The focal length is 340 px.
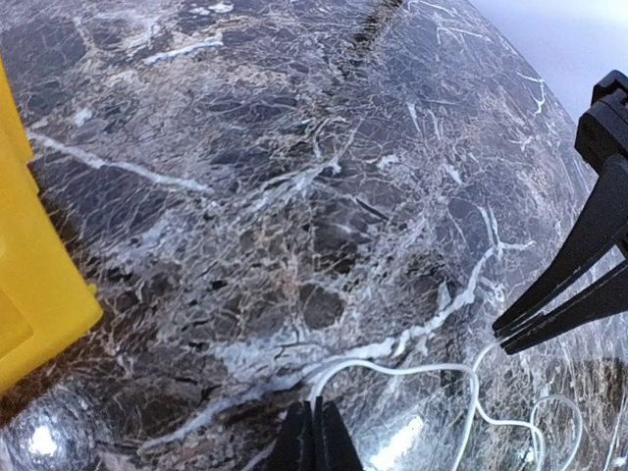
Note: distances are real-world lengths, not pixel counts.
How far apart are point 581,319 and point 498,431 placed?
0.230ft

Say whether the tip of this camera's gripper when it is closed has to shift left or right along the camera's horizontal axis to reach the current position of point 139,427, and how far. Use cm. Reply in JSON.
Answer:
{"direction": "left", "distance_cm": 5.0}

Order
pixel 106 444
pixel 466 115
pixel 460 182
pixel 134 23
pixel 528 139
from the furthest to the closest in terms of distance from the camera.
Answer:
pixel 528 139, pixel 466 115, pixel 460 182, pixel 134 23, pixel 106 444

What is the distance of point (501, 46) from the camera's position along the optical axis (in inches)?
13.59

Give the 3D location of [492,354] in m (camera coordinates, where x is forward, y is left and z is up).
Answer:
(0.136, -0.088, -0.056)

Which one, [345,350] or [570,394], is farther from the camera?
[570,394]

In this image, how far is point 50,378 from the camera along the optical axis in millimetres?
73

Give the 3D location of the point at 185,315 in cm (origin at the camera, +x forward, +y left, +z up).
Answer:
(9.7, 3.7, -2.4)

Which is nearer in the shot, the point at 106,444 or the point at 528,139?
the point at 106,444

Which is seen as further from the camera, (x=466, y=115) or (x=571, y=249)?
(x=466, y=115)

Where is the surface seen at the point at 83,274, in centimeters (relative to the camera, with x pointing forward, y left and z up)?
(8.8, 6.9, -1.2)

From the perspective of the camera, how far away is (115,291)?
9.1cm

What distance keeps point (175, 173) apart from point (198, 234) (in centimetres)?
2.5

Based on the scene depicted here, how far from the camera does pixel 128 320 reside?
3.51 inches

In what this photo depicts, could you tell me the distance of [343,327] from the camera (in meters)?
0.12

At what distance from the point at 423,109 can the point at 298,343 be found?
0.16 meters

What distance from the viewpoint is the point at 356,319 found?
0.12 meters

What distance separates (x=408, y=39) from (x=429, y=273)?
0.636 ft

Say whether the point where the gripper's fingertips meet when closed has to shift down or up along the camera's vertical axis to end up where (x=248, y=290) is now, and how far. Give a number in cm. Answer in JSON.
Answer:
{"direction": "up", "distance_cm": 3.7}

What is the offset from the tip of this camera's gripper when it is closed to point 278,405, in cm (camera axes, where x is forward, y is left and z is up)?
(0.4, 1.1, 0.1)

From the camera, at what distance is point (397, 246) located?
13.7cm

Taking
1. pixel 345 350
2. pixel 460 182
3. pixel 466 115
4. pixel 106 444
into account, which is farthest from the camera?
pixel 466 115

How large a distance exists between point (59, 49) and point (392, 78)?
18.7cm

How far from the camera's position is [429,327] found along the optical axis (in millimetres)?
128

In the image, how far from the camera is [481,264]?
0.507ft

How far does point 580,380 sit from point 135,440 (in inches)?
9.87

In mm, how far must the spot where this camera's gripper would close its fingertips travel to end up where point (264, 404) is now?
16
